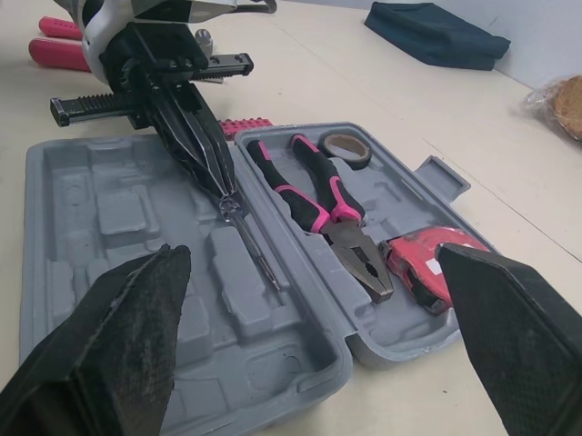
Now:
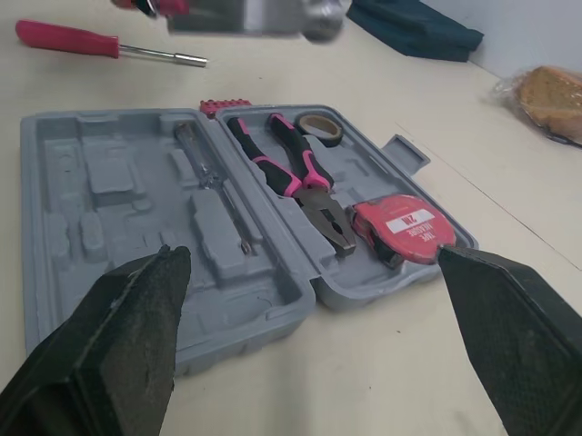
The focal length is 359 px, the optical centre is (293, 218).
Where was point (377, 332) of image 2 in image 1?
[422, 396]
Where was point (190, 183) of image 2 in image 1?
[208, 216]
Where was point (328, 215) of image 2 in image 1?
[361, 255]
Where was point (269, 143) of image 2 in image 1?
[292, 168]
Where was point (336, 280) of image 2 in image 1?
[373, 334]
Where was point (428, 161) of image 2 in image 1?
[468, 186]
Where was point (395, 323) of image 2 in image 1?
[441, 384]
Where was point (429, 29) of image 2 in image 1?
[453, 37]
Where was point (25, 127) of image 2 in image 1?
[31, 159]
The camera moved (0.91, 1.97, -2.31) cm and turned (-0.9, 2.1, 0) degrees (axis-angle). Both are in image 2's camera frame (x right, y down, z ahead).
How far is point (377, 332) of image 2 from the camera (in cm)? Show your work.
Same point in image 1: (422, 396)
Lens distortion: small
With the camera's turn undone = (422, 396) rotated by (0.9, -2.1, 0) degrees = (406, 387)
Disparity in y = 387 − 332 = 55 px
Pixels from centre = 387 − 218 = 169 px
Depth = (focal length × move down − pixels from centre × move ahead) ÷ disparity = (359 × 1.97 − 169 × (-2.31)) ÷ 55 = (707.23 − (-390.39)) ÷ 55 = 1097.62 ÷ 55 = 20.0 cm
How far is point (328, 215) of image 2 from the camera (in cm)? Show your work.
Same point in image 1: (361, 255)
Lens distortion: small
With the camera's turn undone = (361, 255) rotated by (0.9, -2.1, 0) degrees = (347, 249)
Disparity in y = 249 − 215 = 34 px
Pixels from centre = 249 − 218 = 31 px
Depth = (focal length × move down − pixels from centre × move ahead) ÷ disparity = (359 × 1.97 − 31 × (-2.31)) ÷ 34 = (707.23 − (-71.61)) ÷ 34 = 778.84 ÷ 34 = 22.9 cm
